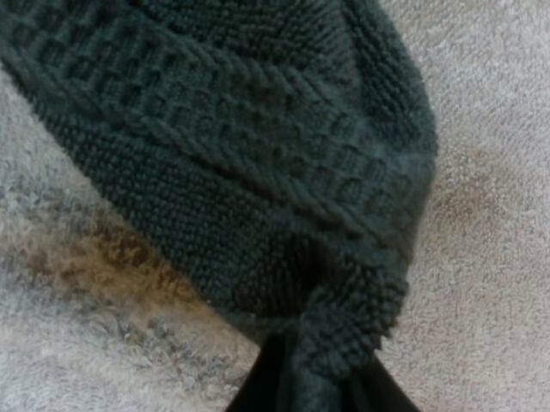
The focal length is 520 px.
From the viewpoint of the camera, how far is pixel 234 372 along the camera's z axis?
7.57 inches

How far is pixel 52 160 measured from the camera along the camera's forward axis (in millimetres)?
153

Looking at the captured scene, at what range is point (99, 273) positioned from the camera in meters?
0.170

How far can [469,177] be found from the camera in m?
0.194

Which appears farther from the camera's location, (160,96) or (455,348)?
(455,348)

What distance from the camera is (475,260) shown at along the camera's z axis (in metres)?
0.205

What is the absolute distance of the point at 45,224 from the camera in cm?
16.0

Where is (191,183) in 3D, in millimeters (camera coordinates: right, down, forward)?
(-25, -8, 144)

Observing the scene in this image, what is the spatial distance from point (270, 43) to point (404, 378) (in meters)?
0.149

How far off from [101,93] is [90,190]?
0.032m

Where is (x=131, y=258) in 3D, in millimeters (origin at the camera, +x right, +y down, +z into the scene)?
(-48, 15, 170)

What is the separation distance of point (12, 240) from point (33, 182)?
20 mm

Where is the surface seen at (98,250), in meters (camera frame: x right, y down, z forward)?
(-0.058, 0.012, 0.168)

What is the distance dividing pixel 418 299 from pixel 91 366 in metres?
0.123

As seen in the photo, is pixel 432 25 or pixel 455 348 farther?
pixel 455 348

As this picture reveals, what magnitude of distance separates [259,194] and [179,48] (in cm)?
4.4

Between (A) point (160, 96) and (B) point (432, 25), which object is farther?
(B) point (432, 25)

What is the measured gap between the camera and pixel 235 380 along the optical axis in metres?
0.195

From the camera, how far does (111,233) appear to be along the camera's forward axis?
0.546 ft

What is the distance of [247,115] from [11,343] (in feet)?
0.356

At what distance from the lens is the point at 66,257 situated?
6.53 inches

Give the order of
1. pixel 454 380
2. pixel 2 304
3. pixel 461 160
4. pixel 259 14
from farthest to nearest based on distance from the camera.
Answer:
pixel 454 380, pixel 461 160, pixel 2 304, pixel 259 14

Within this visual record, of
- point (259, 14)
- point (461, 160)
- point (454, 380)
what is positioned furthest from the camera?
point (454, 380)
